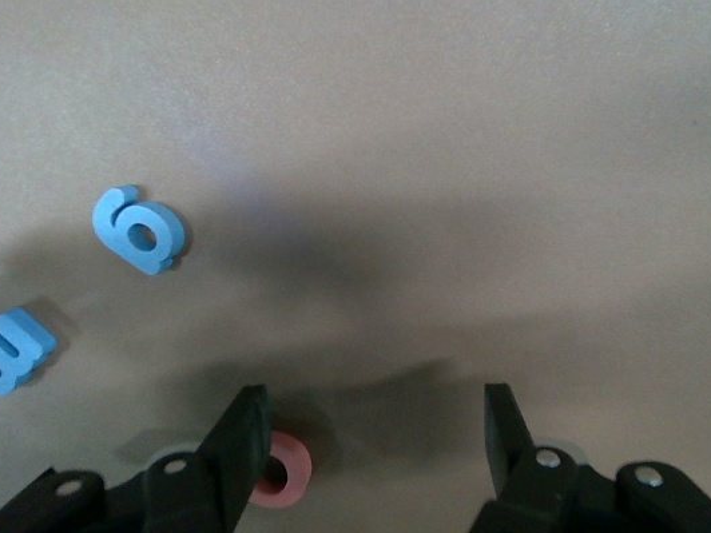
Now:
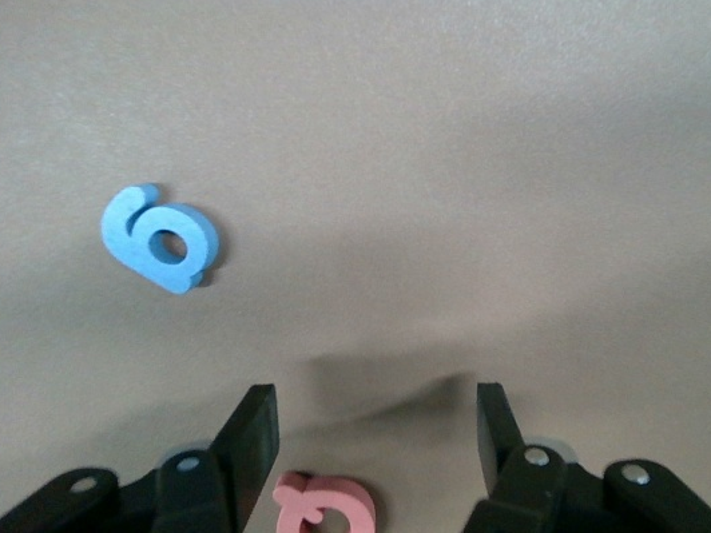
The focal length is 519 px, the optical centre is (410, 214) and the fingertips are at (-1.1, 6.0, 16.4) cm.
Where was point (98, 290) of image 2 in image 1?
[91, 268]
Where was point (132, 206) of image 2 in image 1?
[115, 204]
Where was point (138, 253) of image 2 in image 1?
[120, 240]
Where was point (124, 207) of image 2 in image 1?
[109, 204]
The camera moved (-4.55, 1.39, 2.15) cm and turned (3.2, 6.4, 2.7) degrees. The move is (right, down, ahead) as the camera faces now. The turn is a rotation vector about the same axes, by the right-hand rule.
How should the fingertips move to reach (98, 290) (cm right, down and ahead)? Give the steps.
Match in image 1: (91, 268)
Lens distortion: small
With the camera's turn undone = (91, 268) rotated by (-3.2, -6.4, -2.7) degrees = (6, 321)
Shift in x = 6 - 98 = -92 px
Pixels from centre = 6 - 410 = -404 px
Depth = (focal length × move right - pixels from centre × move ahead) / shift = (519 × (-4.55) - (-404) × 2.15) / (-92) = (-2361.45 - (-868.6)) / (-92) = -1492.85 / (-92) = 16.2 cm
Right of the camera ≈ -9.9 cm
Down from the camera ≈ 2.4 cm
From the fingertips = (right, down, depth) - fingertips = (-9.9, 2.4, 16.2) - (-1.1, 6.0, 16.4) = (-8.8, -3.6, -0.2) cm
Would the fingertips close on that exact spot? no
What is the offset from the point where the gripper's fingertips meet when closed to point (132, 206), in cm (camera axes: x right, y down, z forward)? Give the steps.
Match in image 1: (115, 204)
Lens distortion: small
With the camera's turn undone = (115, 204) rotated by (-3.2, -6.4, -2.7) degrees = (33, 250)
Shift in x = 33 - 132 = -99 px
Pixels from centre = 33 - 410 = -377 px
Depth = (focal length × move right - pixels from centre × move ahead) / shift = (519 × (-4.55) - (-377) × 2.15) / (-99) = (-2361.45 - (-810.55)) / (-99) = -1550.9 / (-99) = 15.7 cm
Right of the camera = (x - centre x) × depth / focal length = (132 - 410) × 15.7 / 519 = -8.4 cm
Down from the camera = (y - centre y) × depth / focal length = (206 - 214) × 15.7 / 519 = -0.2 cm
From the fingertips = (right, down, depth) - fingertips = (-8.4, -0.2, 15.7) - (-1.1, 6.0, 16.4) = (-7.3, -6.2, -0.7) cm
Would the fingertips close on that exact spot? no
